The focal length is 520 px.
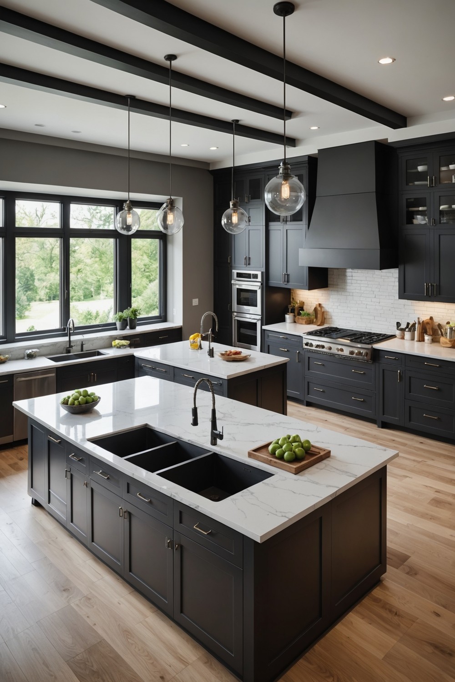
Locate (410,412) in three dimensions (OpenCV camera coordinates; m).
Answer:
(2.04, 0.80, 5.80)

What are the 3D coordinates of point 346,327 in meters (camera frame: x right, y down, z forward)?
(1.66, -0.19, 7.23)

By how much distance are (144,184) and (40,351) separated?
266cm

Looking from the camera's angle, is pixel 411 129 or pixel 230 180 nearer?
pixel 411 129

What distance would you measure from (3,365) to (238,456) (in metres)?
3.89

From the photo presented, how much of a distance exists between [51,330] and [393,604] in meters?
5.36

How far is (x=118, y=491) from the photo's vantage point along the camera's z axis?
3107 mm

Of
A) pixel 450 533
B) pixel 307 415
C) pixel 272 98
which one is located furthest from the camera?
pixel 307 415

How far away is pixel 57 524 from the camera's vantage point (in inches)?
157

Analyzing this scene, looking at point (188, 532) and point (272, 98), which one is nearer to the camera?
point (188, 532)

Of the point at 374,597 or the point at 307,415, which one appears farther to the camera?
the point at 307,415

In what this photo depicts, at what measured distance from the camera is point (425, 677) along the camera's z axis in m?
2.51

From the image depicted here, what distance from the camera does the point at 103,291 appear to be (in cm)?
747

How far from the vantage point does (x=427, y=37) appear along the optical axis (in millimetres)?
3367

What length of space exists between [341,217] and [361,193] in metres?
0.37

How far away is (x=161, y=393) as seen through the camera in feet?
14.8

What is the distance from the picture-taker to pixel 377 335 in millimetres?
6605

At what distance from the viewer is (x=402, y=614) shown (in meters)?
2.96

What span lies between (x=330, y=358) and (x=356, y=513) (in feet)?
12.3

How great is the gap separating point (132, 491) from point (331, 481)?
3.74 ft

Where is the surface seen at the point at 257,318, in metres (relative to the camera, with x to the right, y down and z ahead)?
(0.44, -0.32, 7.60)

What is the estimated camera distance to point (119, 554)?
3.20 meters

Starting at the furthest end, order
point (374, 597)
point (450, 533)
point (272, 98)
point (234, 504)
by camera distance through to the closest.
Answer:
point (272, 98) > point (450, 533) > point (374, 597) > point (234, 504)
